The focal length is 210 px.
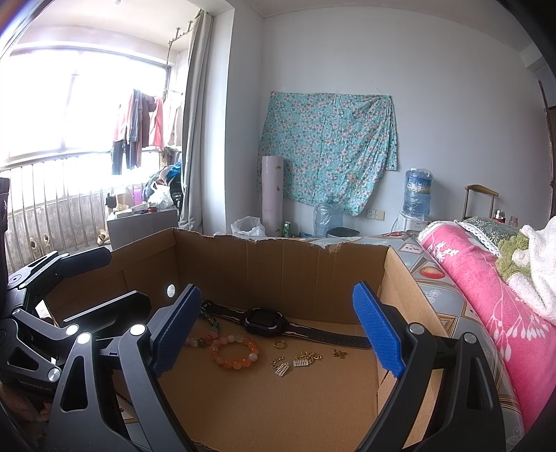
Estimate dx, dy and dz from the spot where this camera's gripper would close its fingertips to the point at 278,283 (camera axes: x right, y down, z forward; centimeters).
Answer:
(0.3, 3.0, 13.4)

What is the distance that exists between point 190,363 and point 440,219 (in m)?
2.142

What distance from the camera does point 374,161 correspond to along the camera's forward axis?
5.651 feet

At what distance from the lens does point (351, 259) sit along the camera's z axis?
0.233 meters

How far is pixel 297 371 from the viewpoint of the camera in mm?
181

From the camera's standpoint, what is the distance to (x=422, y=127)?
1.429 m

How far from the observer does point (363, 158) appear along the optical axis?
68.99 inches

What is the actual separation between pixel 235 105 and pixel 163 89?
1.590 m

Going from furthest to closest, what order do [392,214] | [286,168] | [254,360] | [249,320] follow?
[286,168] → [392,214] → [249,320] → [254,360]

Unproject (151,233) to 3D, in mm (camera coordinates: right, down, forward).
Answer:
(-897, 27, 1370)

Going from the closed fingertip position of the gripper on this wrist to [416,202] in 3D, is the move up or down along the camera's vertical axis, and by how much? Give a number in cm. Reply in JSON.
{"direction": "up", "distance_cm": 25.8}

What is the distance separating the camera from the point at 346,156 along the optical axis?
1815 millimetres

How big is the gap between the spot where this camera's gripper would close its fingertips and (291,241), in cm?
12.3

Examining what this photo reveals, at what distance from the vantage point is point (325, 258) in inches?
9.51

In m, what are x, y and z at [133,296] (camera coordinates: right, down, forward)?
(-0.074, 0.035, 0.090)

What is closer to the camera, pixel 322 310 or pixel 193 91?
pixel 322 310

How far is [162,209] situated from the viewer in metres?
1.462

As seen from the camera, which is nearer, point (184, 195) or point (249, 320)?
point (249, 320)

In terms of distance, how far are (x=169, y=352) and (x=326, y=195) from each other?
202.4 cm

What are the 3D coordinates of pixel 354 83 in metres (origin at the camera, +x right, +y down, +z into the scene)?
(0.752, -1.387, 1.576)

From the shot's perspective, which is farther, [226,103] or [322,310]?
[226,103]

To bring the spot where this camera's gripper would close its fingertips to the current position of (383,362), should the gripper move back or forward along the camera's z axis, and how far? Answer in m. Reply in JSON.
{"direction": "back", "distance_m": 0.064}

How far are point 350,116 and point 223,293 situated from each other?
1.965 metres

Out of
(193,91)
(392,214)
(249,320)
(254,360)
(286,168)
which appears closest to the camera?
(254,360)

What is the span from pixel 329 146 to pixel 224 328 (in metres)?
1.925

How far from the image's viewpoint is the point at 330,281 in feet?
0.803

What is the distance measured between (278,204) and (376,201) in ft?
3.043
